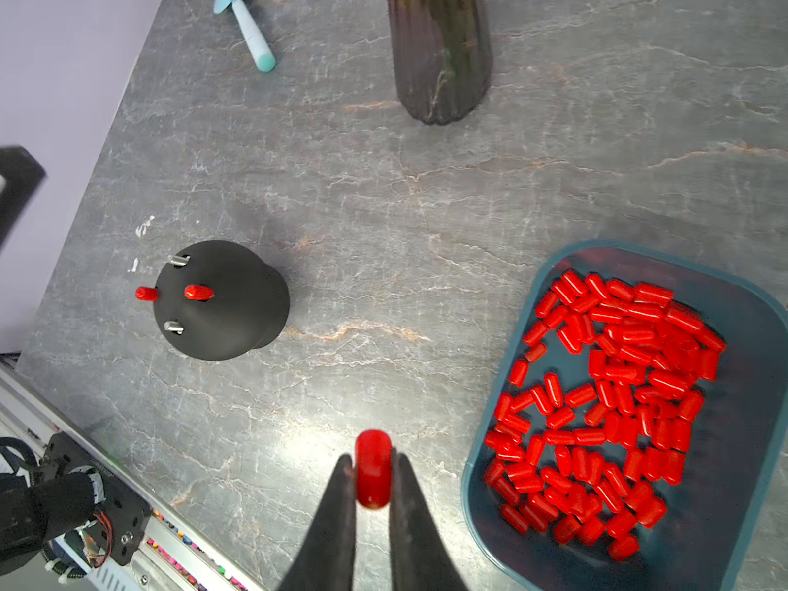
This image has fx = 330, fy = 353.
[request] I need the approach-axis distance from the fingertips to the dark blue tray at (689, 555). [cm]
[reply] Roughly 7.1cm.
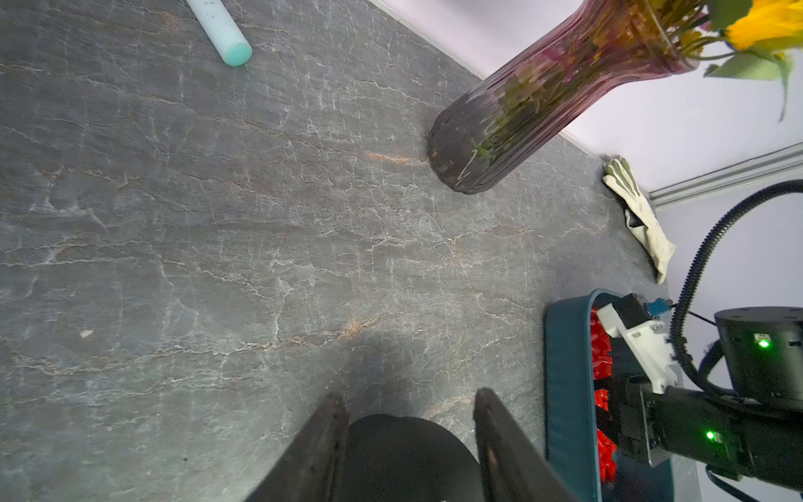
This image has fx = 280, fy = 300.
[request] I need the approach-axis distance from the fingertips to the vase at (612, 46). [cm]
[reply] Roughly 16.4cm.
